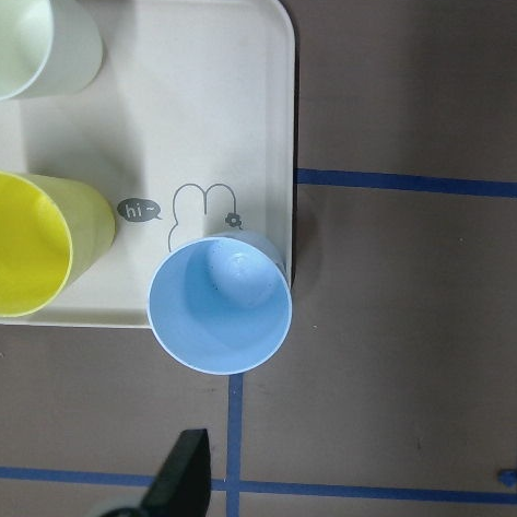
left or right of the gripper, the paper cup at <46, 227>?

I'm going with left.

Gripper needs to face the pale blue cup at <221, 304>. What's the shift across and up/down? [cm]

Translate 8.8cm left and 0.4cm up.

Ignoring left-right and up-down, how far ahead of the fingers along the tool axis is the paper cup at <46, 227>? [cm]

Around 17.6cm to go.

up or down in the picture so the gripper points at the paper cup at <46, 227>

Up from the camera's view.

